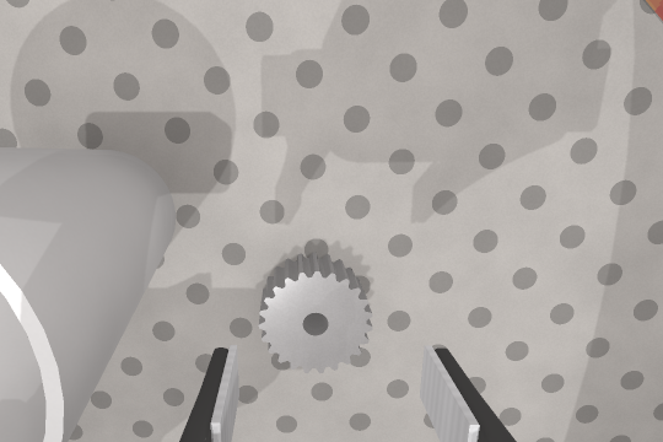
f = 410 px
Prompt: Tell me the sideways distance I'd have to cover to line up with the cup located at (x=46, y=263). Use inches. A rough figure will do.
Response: Left: 2 inches

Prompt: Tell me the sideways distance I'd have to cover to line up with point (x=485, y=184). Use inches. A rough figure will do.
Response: Right: 3 inches

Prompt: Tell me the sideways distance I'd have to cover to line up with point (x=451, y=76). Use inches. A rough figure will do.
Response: Right: 2 inches

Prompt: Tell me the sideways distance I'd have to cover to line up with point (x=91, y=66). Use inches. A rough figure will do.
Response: Left: 4 inches

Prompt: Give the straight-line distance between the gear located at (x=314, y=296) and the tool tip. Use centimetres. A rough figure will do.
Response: 6 centimetres

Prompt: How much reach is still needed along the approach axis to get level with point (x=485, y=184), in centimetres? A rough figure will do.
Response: 8 centimetres

